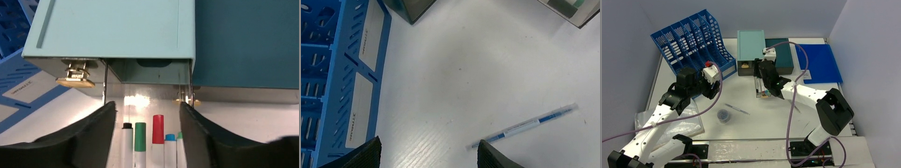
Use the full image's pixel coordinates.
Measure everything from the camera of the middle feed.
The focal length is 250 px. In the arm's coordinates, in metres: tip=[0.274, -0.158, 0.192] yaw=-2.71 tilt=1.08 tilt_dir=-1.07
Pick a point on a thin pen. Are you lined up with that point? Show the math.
Thin pen: at (525, 126)
Going straight down, the gripper lands at: (452, 153)
Gap right in the picture: about 0.097 m
Gap up in the picture: about 0.037 m
Picture right, in the arm's axes = (cos(yaw), sin(yaw)) = (cos(-2.71), sin(-2.71)) = (-0.908, -0.418)
Picture up, in the arm's axes = (-sin(yaw), cos(yaw)) = (0.418, -0.908)
Move = gap right * picture right + gap up * picture up = 0.097 * (-0.908, -0.418) + 0.037 * (0.418, -0.908) = (-0.073, -0.074) m
Goal = tip + move = (0.274, -0.158) + (-0.073, -0.074) = (0.201, -0.232) m
Length of the move = sqrt((-0.073)^2 + (-0.074)^2) = 0.104 m
Lined up (within 0.02 m)? 0.104 >= 0.02, so no
